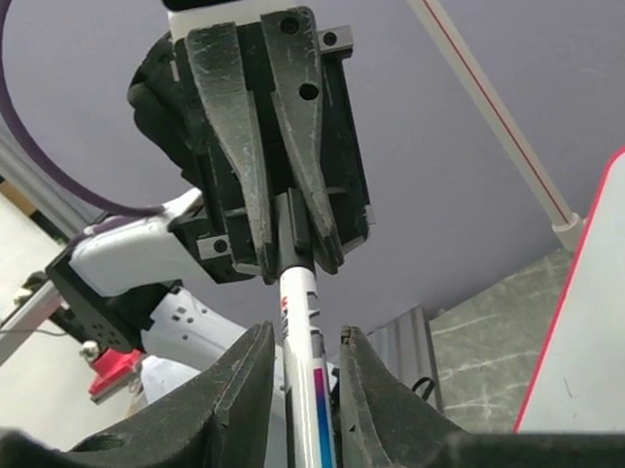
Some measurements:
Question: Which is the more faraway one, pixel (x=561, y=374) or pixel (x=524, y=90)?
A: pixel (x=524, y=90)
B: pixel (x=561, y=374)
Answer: A

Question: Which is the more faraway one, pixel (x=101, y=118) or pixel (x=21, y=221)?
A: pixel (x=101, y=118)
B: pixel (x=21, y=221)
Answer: B

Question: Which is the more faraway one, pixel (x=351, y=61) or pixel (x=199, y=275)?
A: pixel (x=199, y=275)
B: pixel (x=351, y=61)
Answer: B

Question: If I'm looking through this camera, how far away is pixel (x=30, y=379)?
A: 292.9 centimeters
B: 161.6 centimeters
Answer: A

